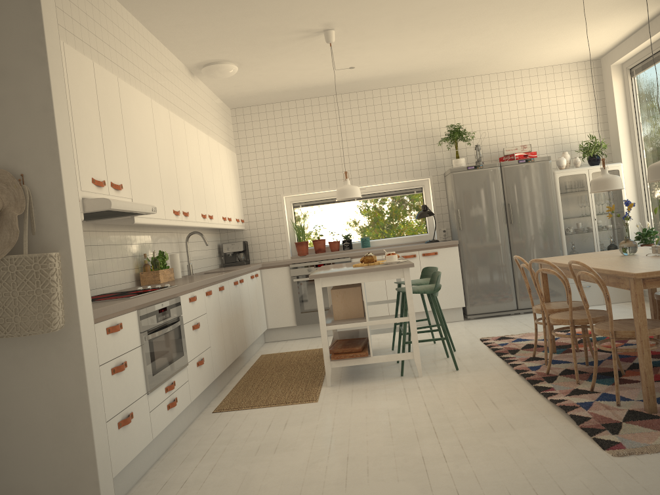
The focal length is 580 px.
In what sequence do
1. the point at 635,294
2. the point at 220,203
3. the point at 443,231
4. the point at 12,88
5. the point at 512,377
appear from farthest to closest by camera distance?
the point at 443,231 > the point at 220,203 > the point at 512,377 > the point at 635,294 > the point at 12,88

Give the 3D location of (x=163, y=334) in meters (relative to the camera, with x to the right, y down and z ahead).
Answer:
(-0.95, 0.49, 3.31)

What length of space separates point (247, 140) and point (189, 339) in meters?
3.93

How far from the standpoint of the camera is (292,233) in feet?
24.4

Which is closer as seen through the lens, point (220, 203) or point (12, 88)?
point (12, 88)

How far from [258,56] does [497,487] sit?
170 inches

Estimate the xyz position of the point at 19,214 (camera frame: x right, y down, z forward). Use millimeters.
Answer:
(-1226, -132, 2293)

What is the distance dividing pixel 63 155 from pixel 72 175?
97mm

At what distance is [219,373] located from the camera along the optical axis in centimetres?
452

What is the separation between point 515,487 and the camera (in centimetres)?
242

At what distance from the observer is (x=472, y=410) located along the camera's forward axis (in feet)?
11.4

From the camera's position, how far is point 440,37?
552cm

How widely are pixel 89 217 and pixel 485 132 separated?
15.5ft

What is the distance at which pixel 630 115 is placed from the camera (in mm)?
6769

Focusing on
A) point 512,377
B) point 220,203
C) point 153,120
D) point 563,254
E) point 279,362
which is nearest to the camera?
point 512,377

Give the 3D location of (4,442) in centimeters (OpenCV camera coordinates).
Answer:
(-133, 80, 239)

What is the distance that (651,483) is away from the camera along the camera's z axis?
2317 millimetres

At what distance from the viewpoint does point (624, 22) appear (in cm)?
573

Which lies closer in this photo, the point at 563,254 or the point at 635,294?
the point at 635,294

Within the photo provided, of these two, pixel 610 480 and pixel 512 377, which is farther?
pixel 512 377

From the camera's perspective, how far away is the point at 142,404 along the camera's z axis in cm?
301

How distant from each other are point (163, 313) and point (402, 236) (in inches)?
174

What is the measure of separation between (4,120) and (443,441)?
8.33 ft
